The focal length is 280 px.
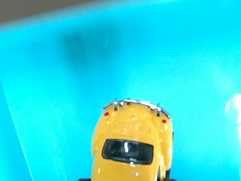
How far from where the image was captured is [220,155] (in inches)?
11.77

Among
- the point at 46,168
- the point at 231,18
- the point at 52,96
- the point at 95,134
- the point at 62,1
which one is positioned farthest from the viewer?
the point at 46,168

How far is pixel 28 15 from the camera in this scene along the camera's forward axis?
0.299 m

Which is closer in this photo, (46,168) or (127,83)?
(127,83)

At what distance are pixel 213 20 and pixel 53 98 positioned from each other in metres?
0.189

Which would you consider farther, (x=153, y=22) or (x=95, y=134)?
(x=153, y=22)

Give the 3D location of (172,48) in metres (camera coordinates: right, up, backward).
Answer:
(0.054, 0.043, -0.284)

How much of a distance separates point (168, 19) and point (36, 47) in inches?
5.62

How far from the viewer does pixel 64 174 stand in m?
0.334

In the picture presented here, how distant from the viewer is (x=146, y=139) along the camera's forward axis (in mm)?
147

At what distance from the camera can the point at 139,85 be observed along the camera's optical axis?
0.297 metres

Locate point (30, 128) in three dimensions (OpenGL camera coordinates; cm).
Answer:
(-10.1, -4.3, -32.9)

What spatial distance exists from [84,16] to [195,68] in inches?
4.92

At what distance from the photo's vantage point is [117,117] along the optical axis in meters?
0.157

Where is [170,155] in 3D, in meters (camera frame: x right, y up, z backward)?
(0.028, -0.037, -0.155)

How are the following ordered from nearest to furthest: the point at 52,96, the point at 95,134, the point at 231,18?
1. the point at 95,134
2. the point at 231,18
3. the point at 52,96

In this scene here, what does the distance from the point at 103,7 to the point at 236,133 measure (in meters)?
0.192

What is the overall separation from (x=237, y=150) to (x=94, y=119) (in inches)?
6.34

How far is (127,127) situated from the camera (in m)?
0.151

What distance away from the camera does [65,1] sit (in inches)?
11.40

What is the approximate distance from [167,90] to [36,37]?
0.148m

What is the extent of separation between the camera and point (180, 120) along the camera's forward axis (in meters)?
0.298

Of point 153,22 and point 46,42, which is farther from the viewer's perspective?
point 46,42
